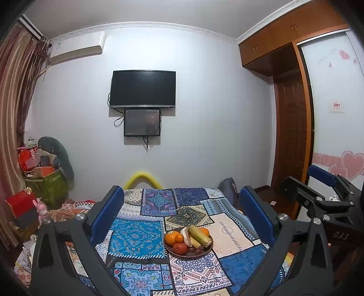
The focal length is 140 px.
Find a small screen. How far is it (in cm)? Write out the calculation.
Pixel: (142, 122)
Edges: (142, 137), (142, 109)
Size in the image = 137 - 109 = 28 px
Real size ≈ 29.2 cm
Depth = focal length · real size / size in the image = 140 · 29.2 / 28 = 146.0 cm
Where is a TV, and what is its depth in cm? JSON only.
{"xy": [143, 89], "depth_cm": 137.3}
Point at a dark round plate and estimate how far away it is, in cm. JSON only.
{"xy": [205, 252], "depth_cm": 38.5}
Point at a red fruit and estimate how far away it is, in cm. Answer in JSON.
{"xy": [180, 248], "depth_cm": 38.5}
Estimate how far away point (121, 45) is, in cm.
128.5
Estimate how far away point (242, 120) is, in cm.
182.0
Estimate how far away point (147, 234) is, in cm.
49.2
